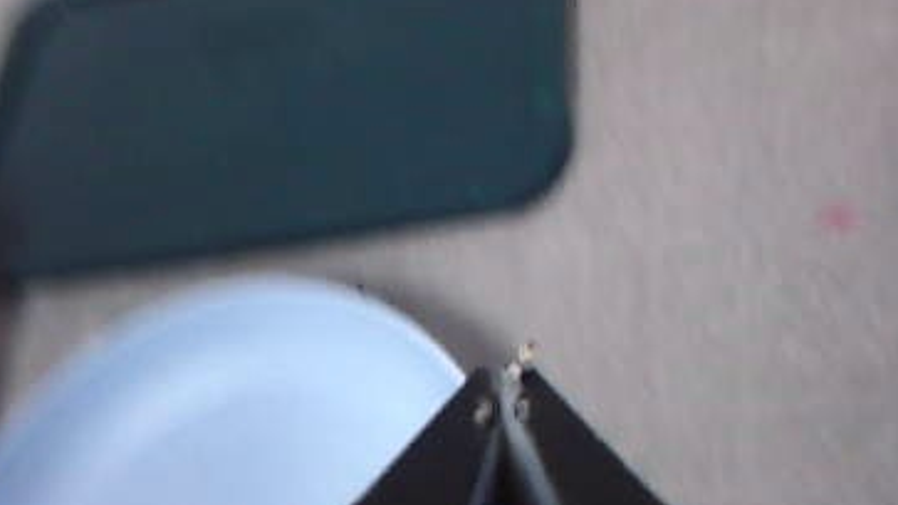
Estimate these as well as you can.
From the fingertips, the distance to the light blue plate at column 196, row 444 comes to 27.6 centimetres.
